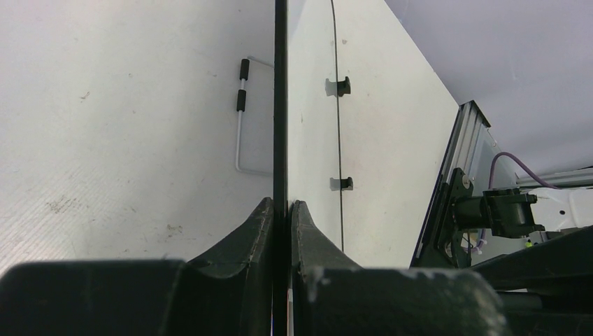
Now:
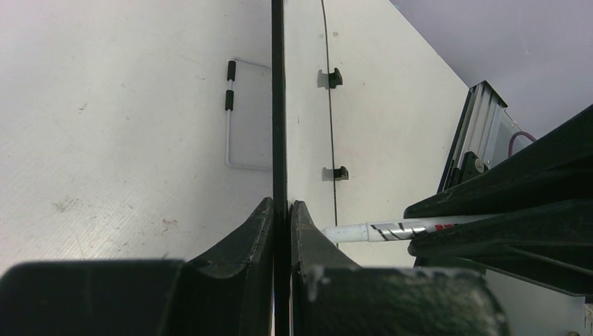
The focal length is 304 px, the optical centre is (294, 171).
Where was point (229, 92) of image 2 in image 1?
[241, 91]
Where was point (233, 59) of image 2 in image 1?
[247, 58]
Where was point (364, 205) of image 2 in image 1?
[364, 216]
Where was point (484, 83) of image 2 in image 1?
[471, 102]
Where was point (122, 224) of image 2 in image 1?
[123, 228]
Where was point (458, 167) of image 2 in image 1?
[447, 182]
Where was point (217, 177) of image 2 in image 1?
[225, 181]
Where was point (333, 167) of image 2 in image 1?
[340, 177]
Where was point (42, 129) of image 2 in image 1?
[37, 118]
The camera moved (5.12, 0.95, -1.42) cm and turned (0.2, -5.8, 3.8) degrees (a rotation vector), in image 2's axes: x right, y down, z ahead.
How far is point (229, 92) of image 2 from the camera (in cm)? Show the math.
In image 1: (241, 91)
Lens distortion: small
With the camera's turn undone = (241, 91) rotated by (-0.2, 5.8, -3.8) degrees = (267, 96)
Disparity in x = 267 - 229 = 38 px
Pixels from centre = 267 - 294 = -27 px
Depth = (focal length × move right - pixels from centre × move ahead) / disparity = (304 × 5.12 - (-27) × (-1.42)) / 38 = (1556.48 - 38.34) / 38 = 1518.14 / 38 = 40.0 cm
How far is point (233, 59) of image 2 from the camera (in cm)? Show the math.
In image 1: (247, 58)
Lens distortion: small
With the camera's turn undone = (247, 58) rotated by (-0.2, 5.8, -3.8) degrees = (271, 63)
Disparity in x = 271 - 233 = 38 px
Pixels from centre = 271 - 294 = -23 px
Depth = (focal length × move right - pixels from centre × move ahead) / disparity = (304 × 5.12 - (-23) × (-1.42)) / 38 = (1556.48 - 32.66) / 38 = 1523.82 / 38 = 40.1 cm
